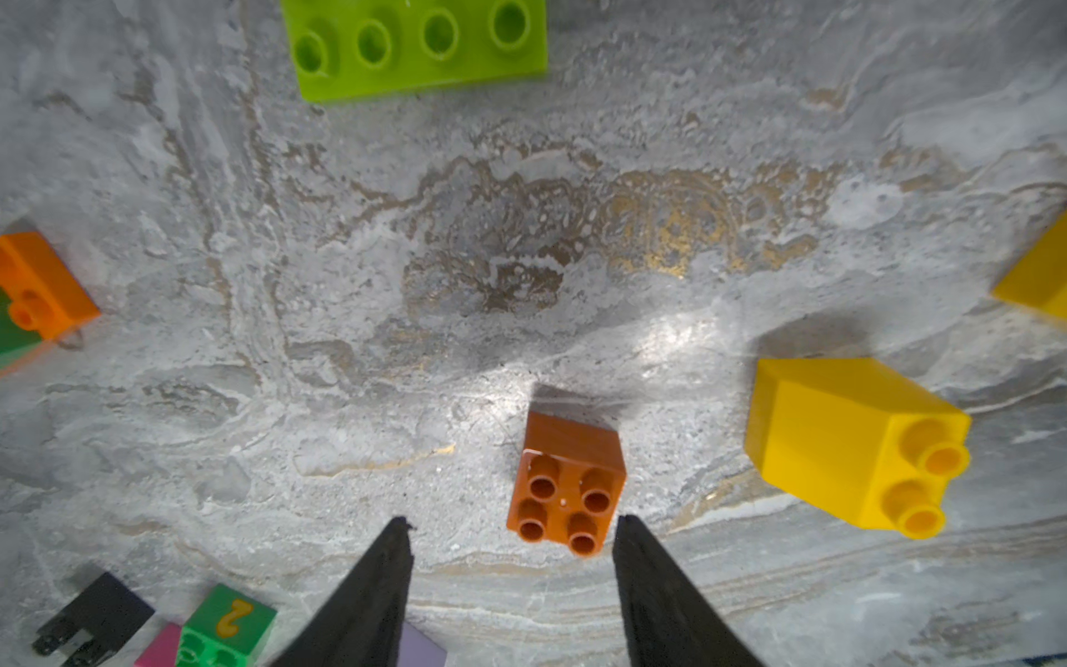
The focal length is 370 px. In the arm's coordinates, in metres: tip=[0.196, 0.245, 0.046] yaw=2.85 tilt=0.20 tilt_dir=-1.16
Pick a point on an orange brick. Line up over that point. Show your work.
Orange brick: at (572, 468)
Spot straight below the gripper: (527, 487)
Offset right in the image ~ 0.013 m
Offset up in the image ~ 0.005 m
Image right, in the arm's axes = (cos(yaw), sin(yaw)) = (cos(2.85), sin(2.85)) = (-0.958, 0.287)
Image up, in the arm's axes = (-sin(yaw), cos(yaw)) = (-0.287, -0.958)
Move = offset right * image right + offset up * image up = 0.013 * (-0.958, 0.287) + 0.005 * (-0.287, -0.958) = (-0.014, -0.001) m
New position = tip + move = (0.196, 0.245) + (-0.014, -0.001) = (0.182, 0.244) m
Distance to move = sqrt((-0.014)**2 + (-0.001)**2) = 0.014 m
Lined up to begin with (within 0.02 m)? 0.014 < 0.02, so yes
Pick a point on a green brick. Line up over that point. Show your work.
Green brick: at (364, 47)
Spot straight below the gripper: (527, 487)
Offset right in the image ~ -0.043 m
Offset up in the image ~ 0.109 m
Image right, in the arm's axes = (cos(yaw), sin(yaw)) = (cos(2.85), sin(2.85)) = (-0.958, 0.287)
Image up, in the arm's axes = (-sin(yaw), cos(yaw)) = (-0.287, -0.958)
Move = offset right * image right + offset up * image up = -0.043 * (-0.958, 0.287) + 0.109 * (-0.287, -0.958) = (0.010, -0.117) m
New position = tip + move = (0.196, 0.245) + (0.010, -0.117) = (0.206, 0.128) m
Distance to move = sqrt(0.010**2 + (-0.117)**2) = 0.117 m
Lined up to begin with (within 0.02 m)? 0.117 >= 0.02, so no
